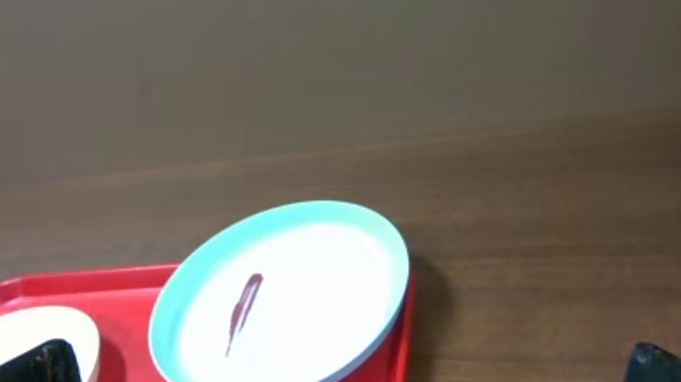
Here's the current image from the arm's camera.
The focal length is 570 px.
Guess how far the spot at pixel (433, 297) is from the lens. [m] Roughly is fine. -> 0.39 m
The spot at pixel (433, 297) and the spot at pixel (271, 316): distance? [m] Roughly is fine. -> 0.11 m
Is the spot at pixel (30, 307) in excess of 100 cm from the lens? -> nope
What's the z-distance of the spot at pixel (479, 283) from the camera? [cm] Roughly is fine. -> 39 cm
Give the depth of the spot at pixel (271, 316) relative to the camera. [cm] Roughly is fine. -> 40 cm
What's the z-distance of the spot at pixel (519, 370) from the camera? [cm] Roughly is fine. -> 32 cm
